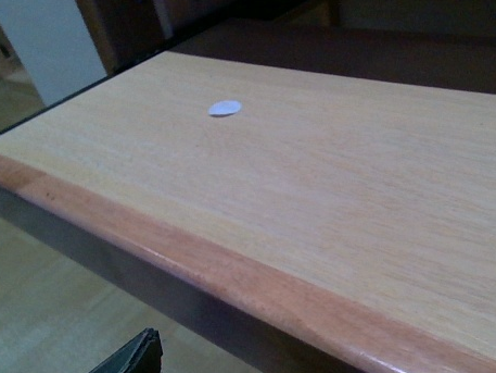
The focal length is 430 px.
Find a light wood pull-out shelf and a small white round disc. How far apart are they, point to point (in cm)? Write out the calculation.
Light wood pull-out shelf: at (278, 298), depth ≈ 15.1 cm
Small white round disc: at (225, 107), depth ≈ 32.6 cm
Offset in the image plane ≈ 13.3 cm
Depth offset = 32.6 - 15.1 = 17.5 cm
Total distance = √(offset in the image plane² + depth offset²) = √(13.3² + 17.5²) = 22.0 cm
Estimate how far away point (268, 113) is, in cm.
30.7
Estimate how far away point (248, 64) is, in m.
0.390
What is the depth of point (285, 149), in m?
0.266
